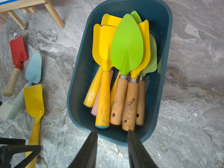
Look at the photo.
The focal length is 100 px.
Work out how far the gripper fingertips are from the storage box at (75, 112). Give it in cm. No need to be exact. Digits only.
13
